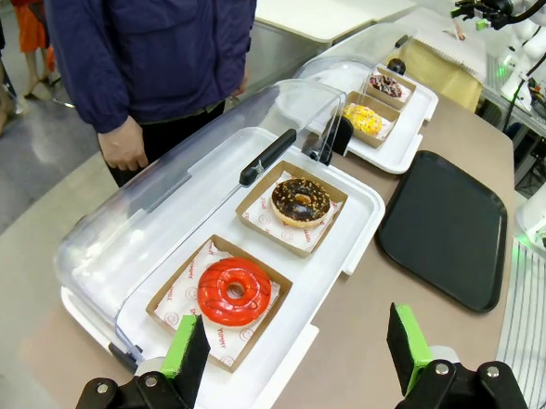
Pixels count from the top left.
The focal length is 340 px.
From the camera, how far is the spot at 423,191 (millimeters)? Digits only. 639
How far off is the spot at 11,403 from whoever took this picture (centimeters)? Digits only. 88.0
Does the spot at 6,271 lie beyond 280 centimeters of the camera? No.
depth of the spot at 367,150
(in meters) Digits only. 0.670
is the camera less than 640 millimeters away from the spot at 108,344 Yes.
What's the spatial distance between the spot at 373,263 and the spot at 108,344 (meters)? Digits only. 0.400
